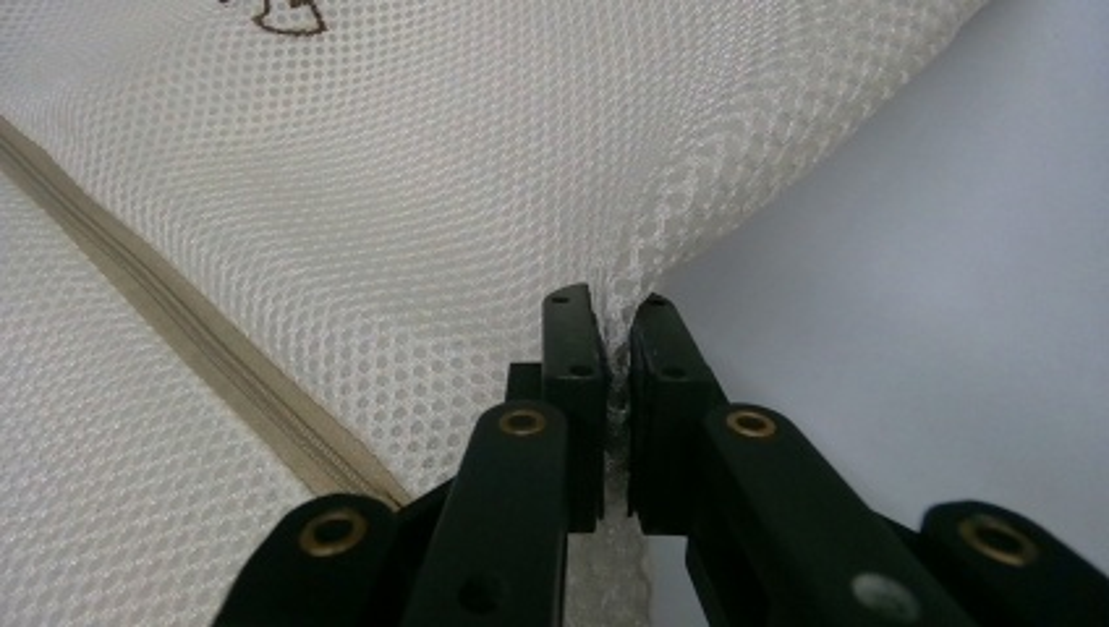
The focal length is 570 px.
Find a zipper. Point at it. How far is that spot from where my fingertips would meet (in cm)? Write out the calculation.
Where the fingertips would meet: pixel (598, 346), depth ≈ 11.2 cm
Zipper: pixel (197, 340), depth ≈ 15.9 cm
Ahead = object depth - fingertip depth = 15.9 - 11.2 = 4.7 cm
Right of the fingertips ≈ -10.9 cm
Down from the fingertips ≈ 0.1 cm
Straight-line distance = √(ahead² + right² + down²) = √(4.7² + (-10.9)² + 0.1²) = 11.9 cm
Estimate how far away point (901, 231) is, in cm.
15.7
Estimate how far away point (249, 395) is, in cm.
14.1
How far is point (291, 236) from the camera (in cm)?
16.9
